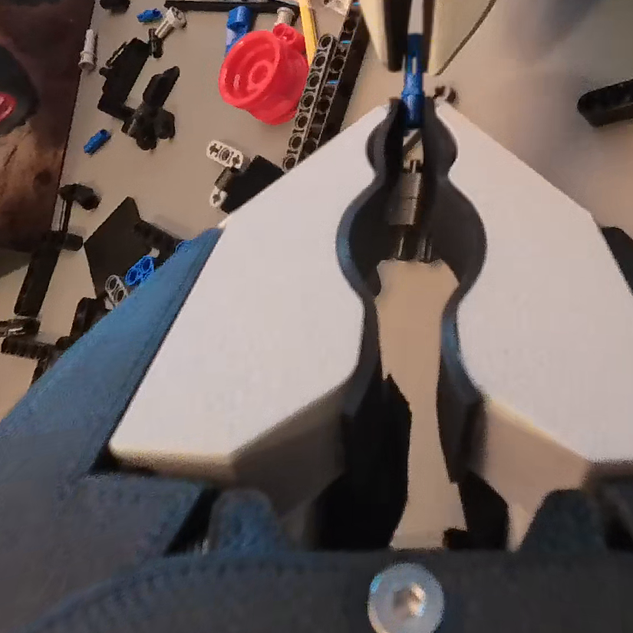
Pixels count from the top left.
distance camera the spot at pixel (545, 268)
Report lengths in inches. Tell me briefly.
=> Roughly 3.3 inches from the viewpoint.
The spot at pixel (101, 336) is how far from the camera, in inches? Tell me briefly.
=> 3.3 inches or so.
What's the distance to the spot at pixel (301, 250) from the camera position, in inches? Answer in a sentence.
=> The depth is 3.6 inches.
Give me the range from the camera to the spot at pixel (114, 139). Report lengths in inches. Tell me briefly.
=> Approximately 12.0 inches.
Which is further off, the spot at pixel (170, 252) or the spot at pixel (103, 113)? Answer in a sentence.
=> That's the spot at pixel (103, 113).
Let me check the distance from the spot at pixel (103, 113) to the spot at pixel (114, 139). Report lengths in inches. Tell me briefly.
=> Around 0.8 inches, point to point.
In this picture, how far from the camera is the spot at pixel (324, 218), in inches? Answer in a sentence.
=> That's 3.8 inches.
Could you work out the distance between the spot at pixel (545, 268) and the spot at pixel (101, 336), in inches? Tell me briefly.
=> Just about 2.3 inches.
